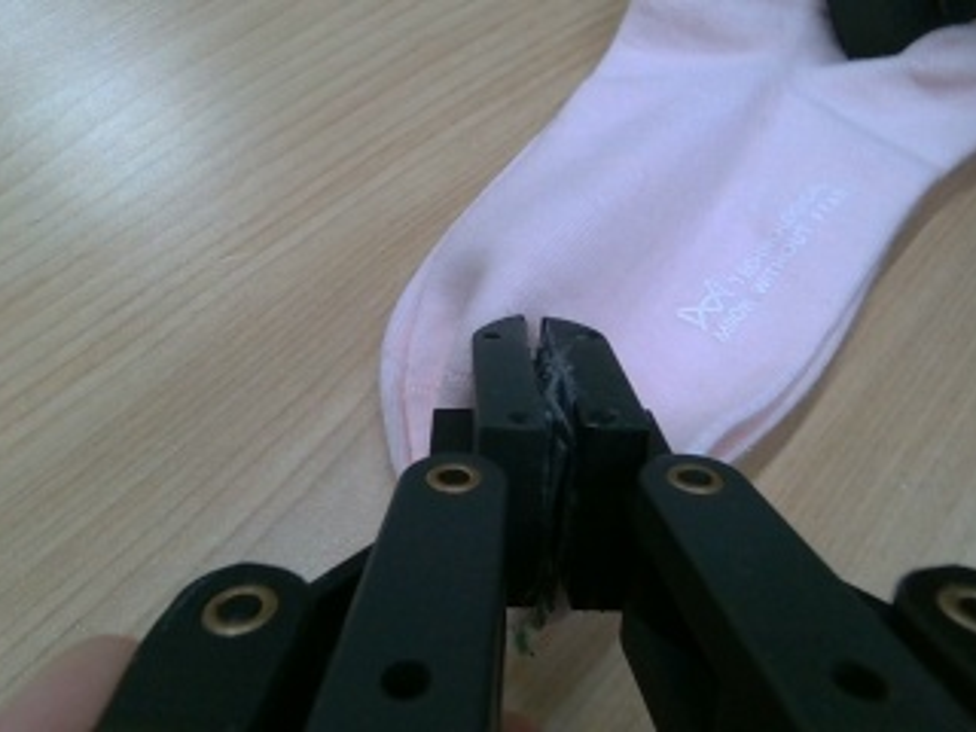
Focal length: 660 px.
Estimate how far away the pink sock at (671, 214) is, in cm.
14.1
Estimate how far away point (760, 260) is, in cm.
12.3
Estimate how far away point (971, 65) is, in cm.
15.7
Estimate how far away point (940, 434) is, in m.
0.119
